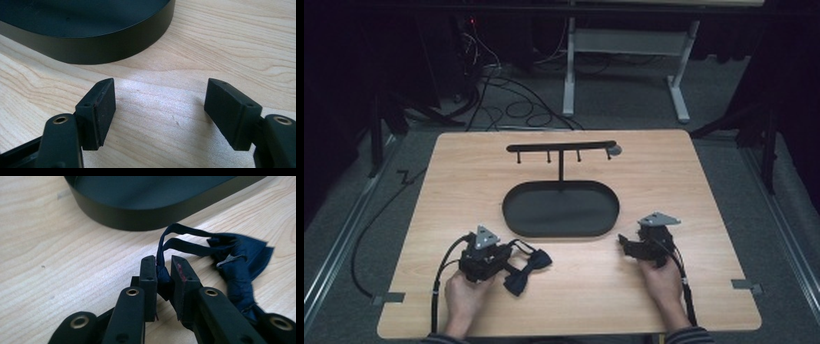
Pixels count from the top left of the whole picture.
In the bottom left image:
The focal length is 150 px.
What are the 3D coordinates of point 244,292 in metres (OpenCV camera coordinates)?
(0.057, 0.019, 0.089)

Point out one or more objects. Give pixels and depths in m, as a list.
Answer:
- dark tray (146,211): 0.128 m

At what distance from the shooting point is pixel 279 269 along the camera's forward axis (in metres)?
0.137

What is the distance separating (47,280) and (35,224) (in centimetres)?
6.6

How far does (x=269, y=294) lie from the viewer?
0.412 ft

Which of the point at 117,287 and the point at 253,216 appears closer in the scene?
the point at 117,287

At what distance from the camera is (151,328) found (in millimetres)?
111

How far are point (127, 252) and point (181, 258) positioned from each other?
0.191ft

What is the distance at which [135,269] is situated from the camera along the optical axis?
0.436 feet

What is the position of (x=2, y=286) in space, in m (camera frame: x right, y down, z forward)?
(-0.118, 0.022, 0.122)

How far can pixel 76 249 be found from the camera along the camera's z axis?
140 millimetres

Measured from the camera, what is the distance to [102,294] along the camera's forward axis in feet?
0.400

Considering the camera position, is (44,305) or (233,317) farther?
(44,305)

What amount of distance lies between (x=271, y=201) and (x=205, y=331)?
0.192m

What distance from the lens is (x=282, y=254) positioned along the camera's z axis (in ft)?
0.473

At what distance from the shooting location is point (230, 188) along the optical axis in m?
0.165

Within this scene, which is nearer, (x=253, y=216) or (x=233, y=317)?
(x=233, y=317)

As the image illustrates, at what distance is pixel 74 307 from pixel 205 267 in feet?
0.373
